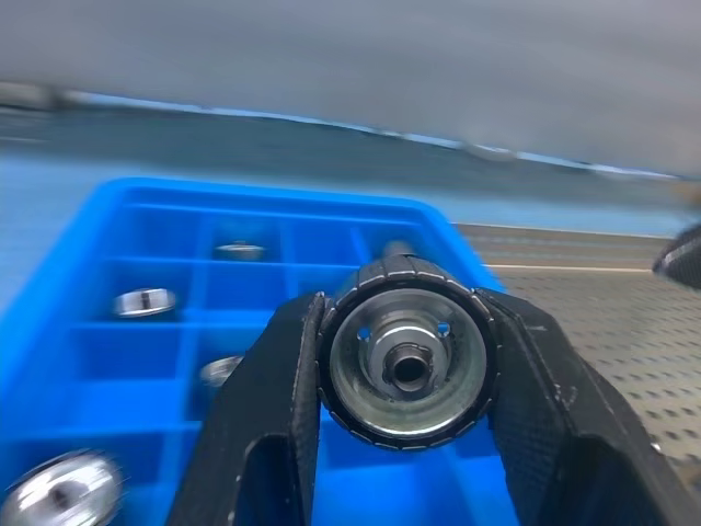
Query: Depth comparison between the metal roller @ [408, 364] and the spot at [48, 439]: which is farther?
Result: The spot at [48, 439] is the more distant one.
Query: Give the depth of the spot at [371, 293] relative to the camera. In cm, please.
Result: 8.2 centimeters.
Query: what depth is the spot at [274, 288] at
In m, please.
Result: 0.266 meters, roughly.
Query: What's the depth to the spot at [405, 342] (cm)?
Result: The depth is 8.0 centimeters.
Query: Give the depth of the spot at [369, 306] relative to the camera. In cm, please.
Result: The spot at [369, 306] sits about 8.3 centimeters away.
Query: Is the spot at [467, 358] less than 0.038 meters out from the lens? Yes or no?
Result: No
